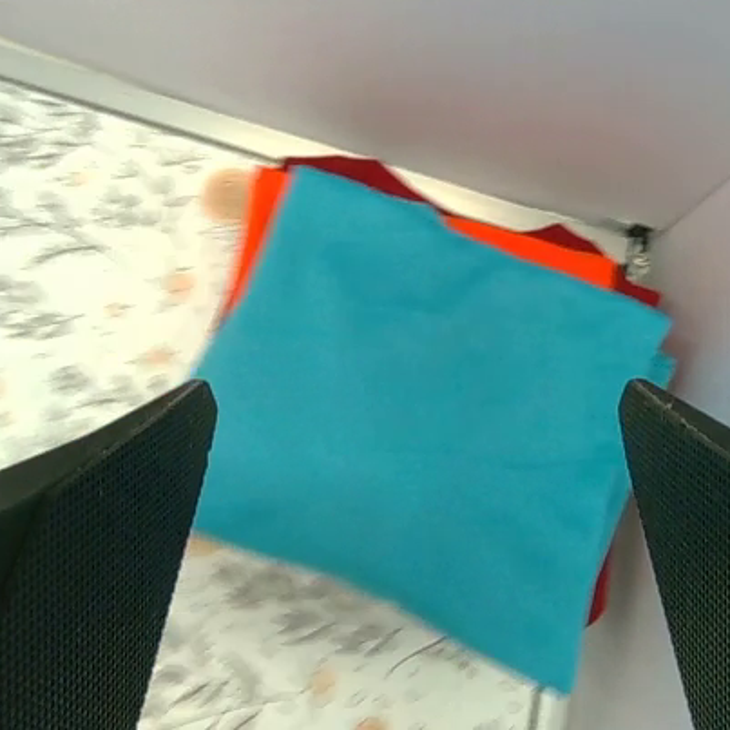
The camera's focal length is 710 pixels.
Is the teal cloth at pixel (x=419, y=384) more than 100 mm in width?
Yes.
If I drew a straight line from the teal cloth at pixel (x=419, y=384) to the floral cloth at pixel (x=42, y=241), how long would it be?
~244 mm.
